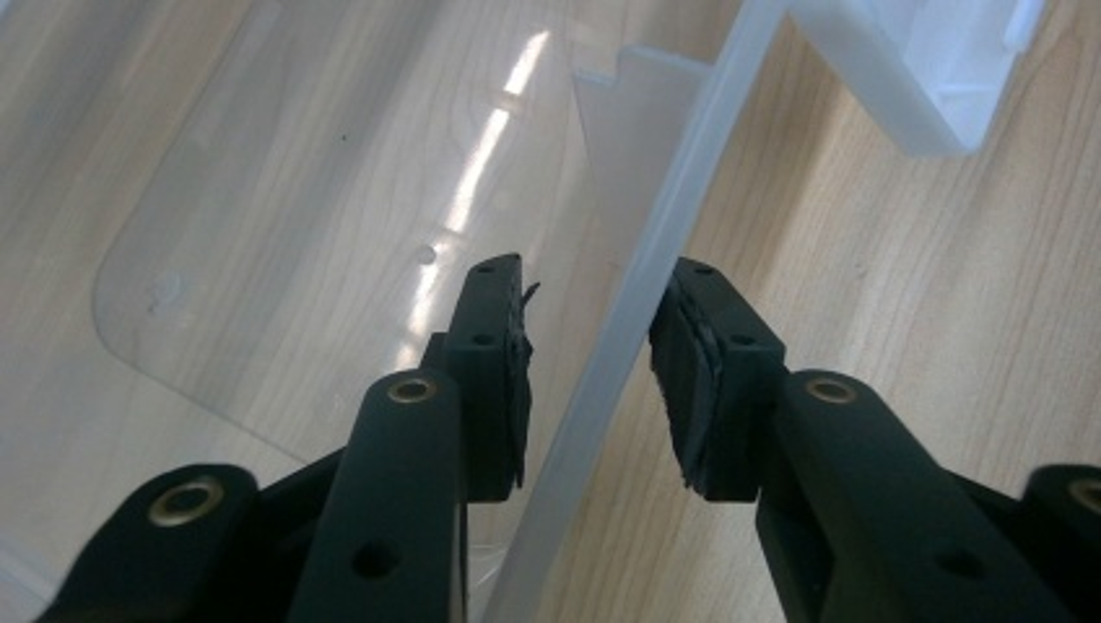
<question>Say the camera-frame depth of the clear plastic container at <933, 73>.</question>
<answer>The camera is 10.2 cm from the clear plastic container at <933, 73>.</answer>
